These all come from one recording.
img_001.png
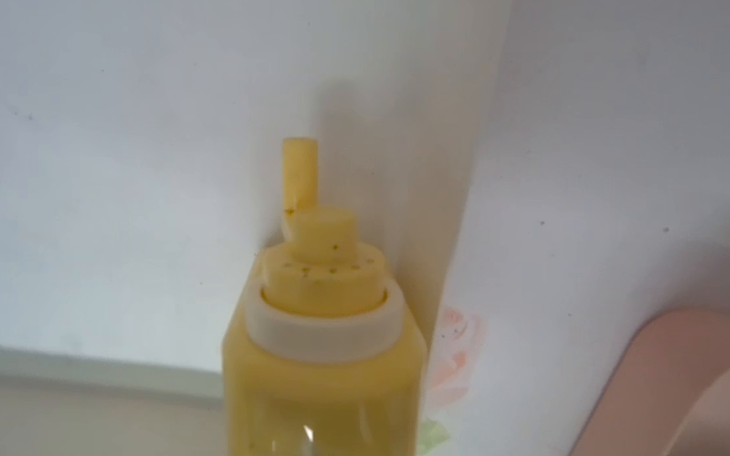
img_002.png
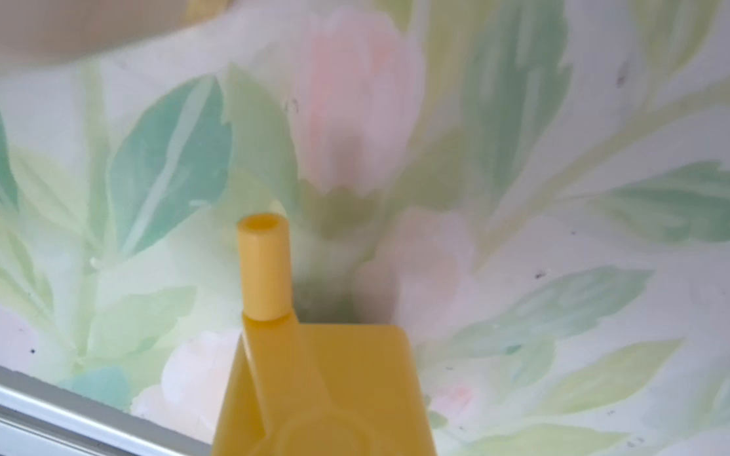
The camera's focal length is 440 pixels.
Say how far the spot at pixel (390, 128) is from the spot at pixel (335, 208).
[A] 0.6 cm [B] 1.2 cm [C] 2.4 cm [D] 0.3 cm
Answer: [C] 2.4 cm
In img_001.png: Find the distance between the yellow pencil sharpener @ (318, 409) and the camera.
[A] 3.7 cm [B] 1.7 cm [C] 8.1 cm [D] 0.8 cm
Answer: [C] 8.1 cm
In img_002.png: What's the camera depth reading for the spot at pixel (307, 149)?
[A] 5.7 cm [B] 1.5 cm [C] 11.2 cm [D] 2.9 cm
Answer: [C] 11.2 cm
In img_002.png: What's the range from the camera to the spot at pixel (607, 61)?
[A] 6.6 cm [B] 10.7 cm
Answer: [B] 10.7 cm
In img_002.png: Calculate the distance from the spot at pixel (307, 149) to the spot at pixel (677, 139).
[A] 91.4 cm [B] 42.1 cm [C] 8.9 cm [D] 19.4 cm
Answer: [C] 8.9 cm
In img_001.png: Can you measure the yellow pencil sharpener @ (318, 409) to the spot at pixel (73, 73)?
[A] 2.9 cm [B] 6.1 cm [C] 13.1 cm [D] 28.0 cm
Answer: [C] 13.1 cm
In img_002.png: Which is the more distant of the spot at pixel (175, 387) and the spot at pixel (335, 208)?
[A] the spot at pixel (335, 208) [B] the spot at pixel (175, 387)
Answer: [B] the spot at pixel (175, 387)
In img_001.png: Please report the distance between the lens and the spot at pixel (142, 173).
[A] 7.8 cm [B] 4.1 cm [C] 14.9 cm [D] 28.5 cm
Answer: [C] 14.9 cm
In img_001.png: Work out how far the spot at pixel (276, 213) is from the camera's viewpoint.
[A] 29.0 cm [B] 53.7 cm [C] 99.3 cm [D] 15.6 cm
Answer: [D] 15.6 cm
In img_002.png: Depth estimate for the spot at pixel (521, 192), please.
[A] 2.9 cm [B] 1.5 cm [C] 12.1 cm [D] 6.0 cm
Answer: [C] 12.1 cm
